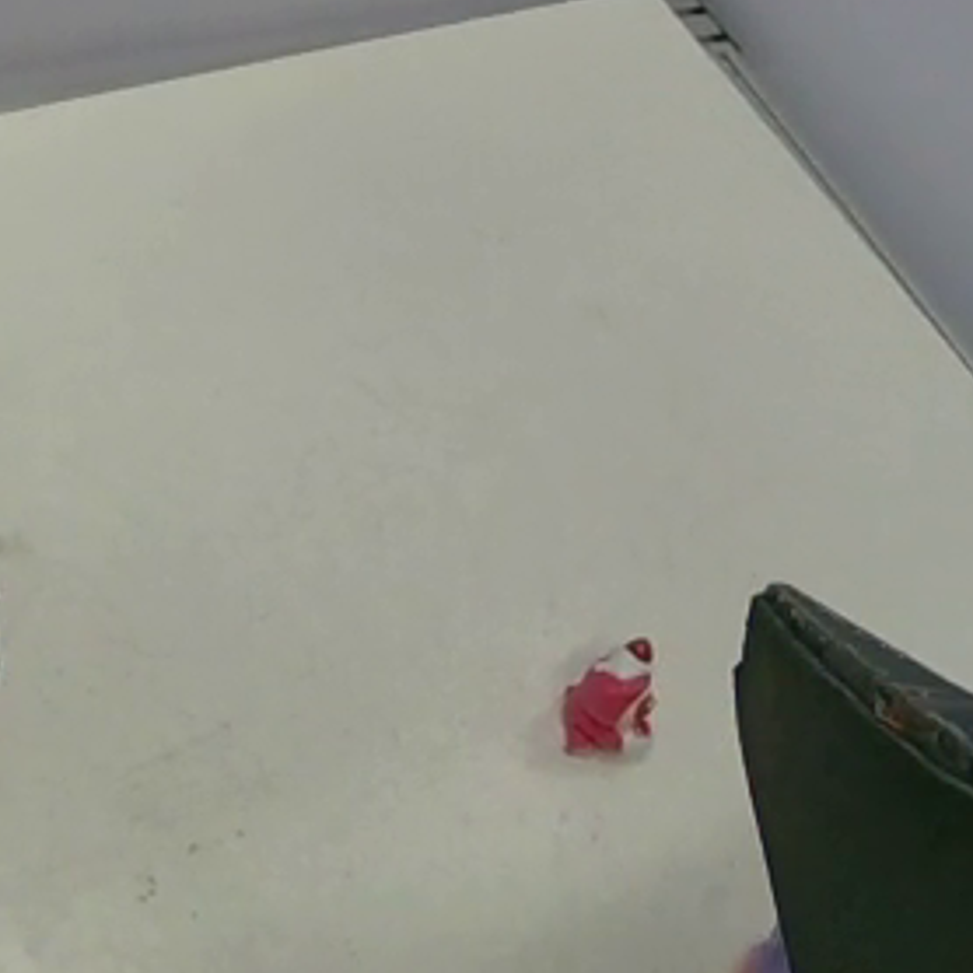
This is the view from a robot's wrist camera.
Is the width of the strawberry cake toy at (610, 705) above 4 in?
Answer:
No
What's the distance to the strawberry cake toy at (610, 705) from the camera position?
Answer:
Around 25.8 in
